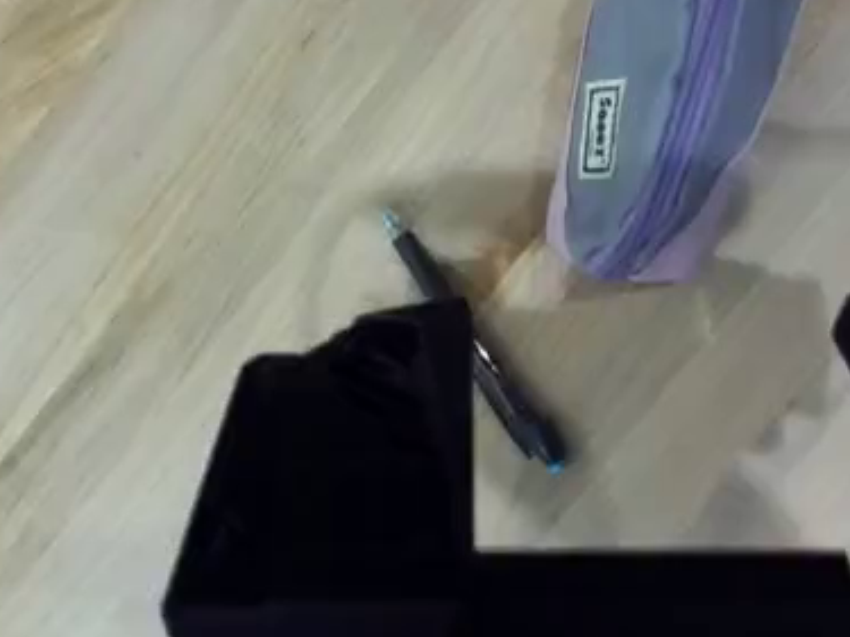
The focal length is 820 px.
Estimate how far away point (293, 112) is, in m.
0.401
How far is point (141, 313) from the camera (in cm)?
40.7
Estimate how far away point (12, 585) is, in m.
0.412
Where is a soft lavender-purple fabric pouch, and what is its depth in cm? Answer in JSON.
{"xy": [690, 48], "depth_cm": 29.1}
